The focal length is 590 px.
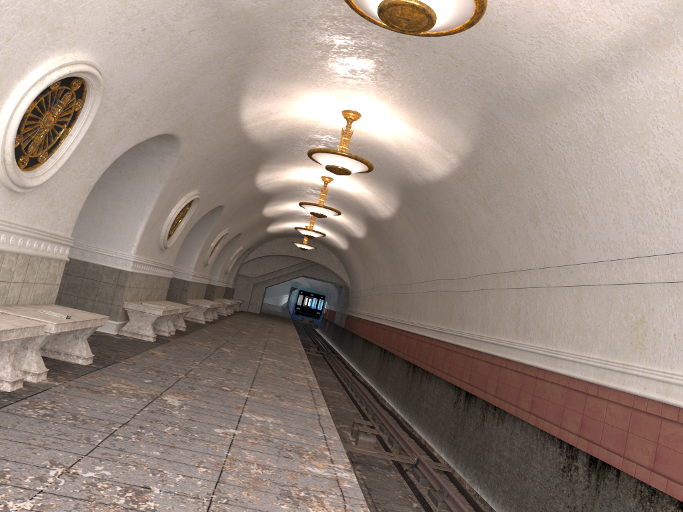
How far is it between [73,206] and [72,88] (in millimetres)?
1662

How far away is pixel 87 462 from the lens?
324 centimetres

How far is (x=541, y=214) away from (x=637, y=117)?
2.37m

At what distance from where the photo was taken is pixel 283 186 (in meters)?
14.8

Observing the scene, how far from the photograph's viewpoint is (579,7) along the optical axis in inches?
175

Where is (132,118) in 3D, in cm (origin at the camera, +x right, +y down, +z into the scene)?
(-221, -146, 625)

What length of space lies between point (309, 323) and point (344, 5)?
37503mm

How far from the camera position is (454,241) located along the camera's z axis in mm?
10610

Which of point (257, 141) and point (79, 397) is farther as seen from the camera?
point (257, 141)

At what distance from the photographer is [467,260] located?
33.4 ft

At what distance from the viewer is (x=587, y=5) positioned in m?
4.38

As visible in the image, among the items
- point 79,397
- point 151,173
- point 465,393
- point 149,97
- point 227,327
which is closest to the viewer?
point 79,397

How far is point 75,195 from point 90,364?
1747mm

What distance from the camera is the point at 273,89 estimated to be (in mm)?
7787

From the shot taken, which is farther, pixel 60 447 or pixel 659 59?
pixel 659 59

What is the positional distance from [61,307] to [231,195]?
7426mm

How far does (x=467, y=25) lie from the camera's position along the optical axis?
13.5ft

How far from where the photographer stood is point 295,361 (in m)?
11.1

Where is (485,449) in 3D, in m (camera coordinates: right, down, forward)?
(2.07, 2.80, 8.54)

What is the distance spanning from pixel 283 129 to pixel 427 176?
252 centimetres

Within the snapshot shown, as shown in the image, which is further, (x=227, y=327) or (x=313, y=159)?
(x=227, y=327)

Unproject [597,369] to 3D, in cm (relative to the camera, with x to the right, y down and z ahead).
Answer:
(256, 114, 593)

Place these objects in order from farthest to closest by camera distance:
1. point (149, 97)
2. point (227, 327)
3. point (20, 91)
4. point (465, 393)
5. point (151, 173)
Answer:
point (227, 327) → point (465, 393) → point (151, 173) → point (149, 97) → point (20, 91)
